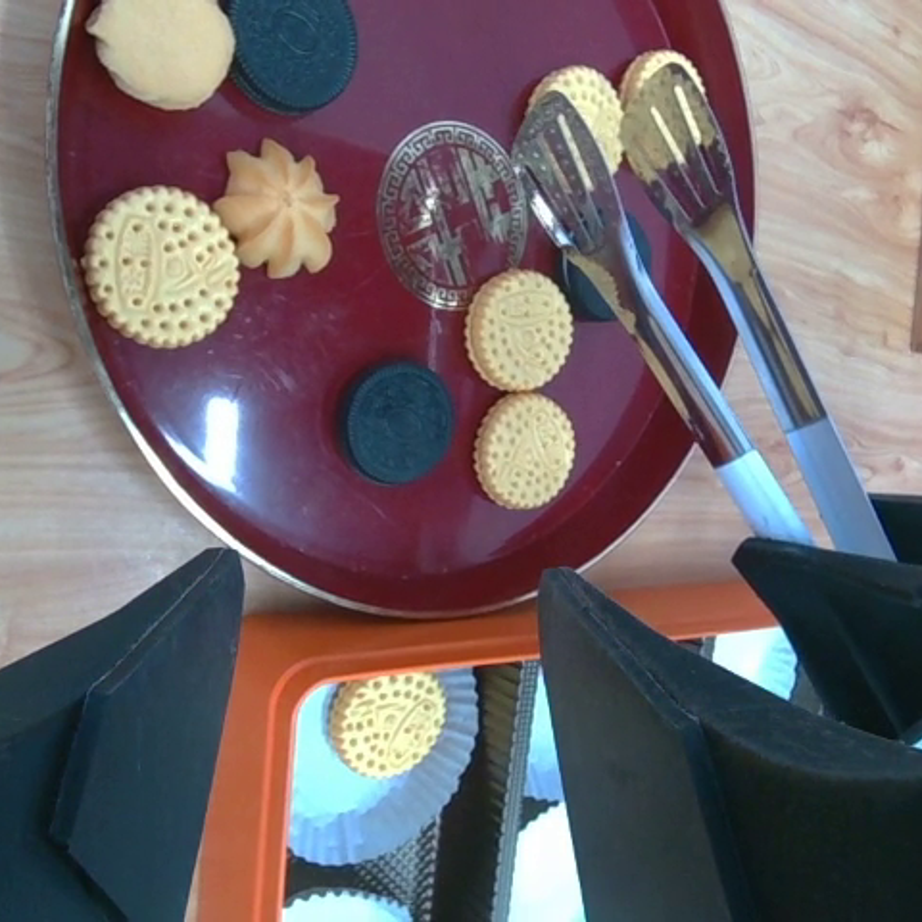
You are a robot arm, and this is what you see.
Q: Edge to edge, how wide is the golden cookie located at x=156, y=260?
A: 0.045 metres
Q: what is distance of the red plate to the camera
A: 0.331 metres
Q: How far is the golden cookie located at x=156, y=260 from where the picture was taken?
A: 0.253 metres
